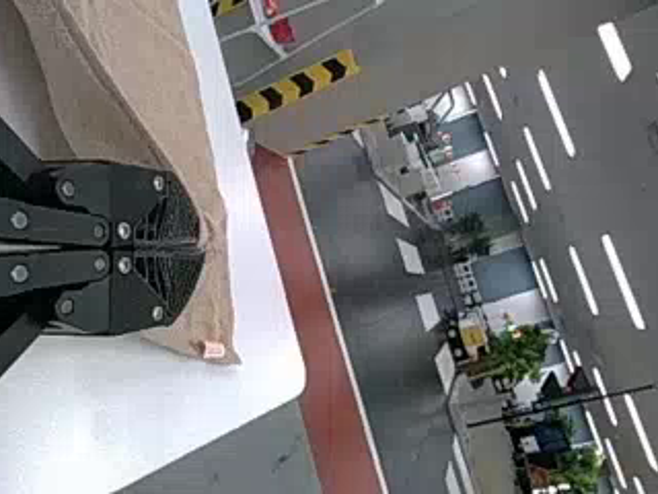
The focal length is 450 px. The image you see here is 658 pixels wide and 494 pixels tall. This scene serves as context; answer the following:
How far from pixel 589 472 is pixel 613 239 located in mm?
8305

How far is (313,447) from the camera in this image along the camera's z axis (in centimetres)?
225.2

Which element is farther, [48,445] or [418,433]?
[418,433]

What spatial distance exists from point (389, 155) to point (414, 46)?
499.3cm

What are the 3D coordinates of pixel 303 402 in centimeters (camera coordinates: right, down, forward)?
(-13.0, 80.5, 232.1)

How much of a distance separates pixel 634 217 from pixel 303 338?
391.1 centimetres

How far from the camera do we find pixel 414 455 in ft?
12.819

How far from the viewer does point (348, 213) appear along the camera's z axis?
4575 mm

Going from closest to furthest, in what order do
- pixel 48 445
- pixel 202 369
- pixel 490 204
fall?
pixel 48 445
pixel 202 369
pixel 490 204

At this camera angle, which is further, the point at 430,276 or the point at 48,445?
the point at 430,276

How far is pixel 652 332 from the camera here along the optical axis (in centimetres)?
504.1

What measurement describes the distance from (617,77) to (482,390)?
6811mm

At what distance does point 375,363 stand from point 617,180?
329.9 centimetres

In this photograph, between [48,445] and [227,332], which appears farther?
[227,332]

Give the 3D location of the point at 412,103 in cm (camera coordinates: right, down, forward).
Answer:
(54.7, -93.4, 288.8)

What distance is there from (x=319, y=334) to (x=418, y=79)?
1665mm

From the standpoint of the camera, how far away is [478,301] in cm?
1192.9

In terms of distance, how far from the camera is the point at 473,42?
238.2cm

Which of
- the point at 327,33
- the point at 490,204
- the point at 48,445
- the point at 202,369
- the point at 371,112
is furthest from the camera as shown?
the point at 490,204

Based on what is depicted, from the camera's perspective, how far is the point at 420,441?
4269 millimetres

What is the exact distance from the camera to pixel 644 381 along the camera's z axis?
6063 millimetres

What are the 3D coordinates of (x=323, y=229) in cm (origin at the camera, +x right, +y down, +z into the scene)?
(-3.6, -14.0, 362.2)

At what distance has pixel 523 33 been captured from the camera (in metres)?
2.433
